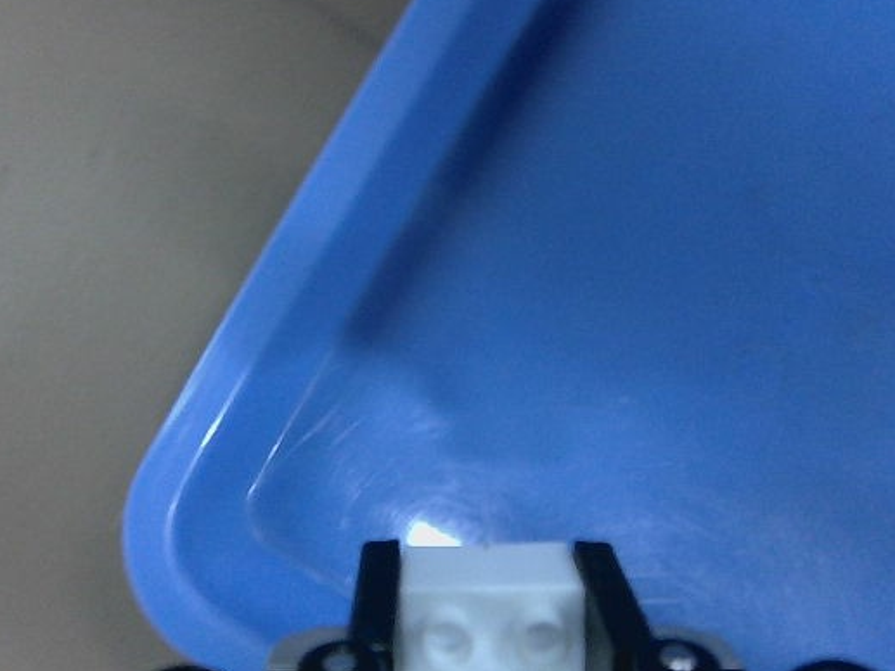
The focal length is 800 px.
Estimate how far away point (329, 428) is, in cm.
23.3
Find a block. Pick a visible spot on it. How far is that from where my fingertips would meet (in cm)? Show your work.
Where the fingertips would meet: pixel (494, 582), depth ≈ 16.0 cm
Block: pixel (490, 616), depth ≈ 13.1 cm
Forward = object depth − fingertip depth = 13.1 − 16.0 = -2.9 cm
Right of the fingertips ≈ -0.3 cm
Down from the fingertips ≈ -0.5 cm
Straight-line distance = √(forward² + right² + down²) = √((-2.9)² + (-0.3)² + (-0.5)²) = 3.0 cm
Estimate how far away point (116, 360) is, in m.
0.245
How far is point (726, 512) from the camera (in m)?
0.225
